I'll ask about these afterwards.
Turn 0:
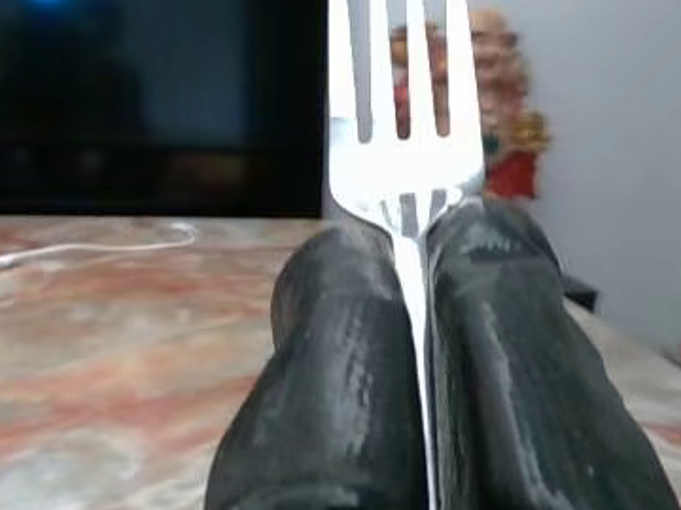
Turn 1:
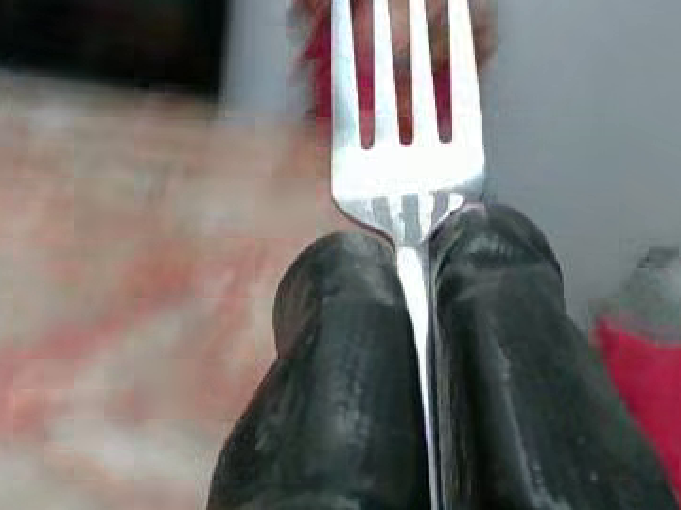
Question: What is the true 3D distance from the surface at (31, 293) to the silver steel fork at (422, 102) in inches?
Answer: 11.9 inches.

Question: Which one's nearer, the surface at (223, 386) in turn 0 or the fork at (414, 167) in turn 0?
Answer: The fork at (414, 167) in turn 0.

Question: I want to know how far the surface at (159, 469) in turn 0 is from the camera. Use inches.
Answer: 14.0 inches.

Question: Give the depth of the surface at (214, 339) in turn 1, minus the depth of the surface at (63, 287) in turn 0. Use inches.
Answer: -9.7 inches.

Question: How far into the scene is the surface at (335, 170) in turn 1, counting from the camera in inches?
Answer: 4.6 inches.

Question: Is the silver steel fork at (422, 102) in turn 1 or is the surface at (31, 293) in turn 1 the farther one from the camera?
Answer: The surface at (31, 293) in turn 1.

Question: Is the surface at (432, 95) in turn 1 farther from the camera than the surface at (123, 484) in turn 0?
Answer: No.

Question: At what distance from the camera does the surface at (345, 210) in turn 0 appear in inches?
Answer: 4.5 inches.

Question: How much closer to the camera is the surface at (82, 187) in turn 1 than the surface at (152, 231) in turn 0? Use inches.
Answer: 12.5 inches.

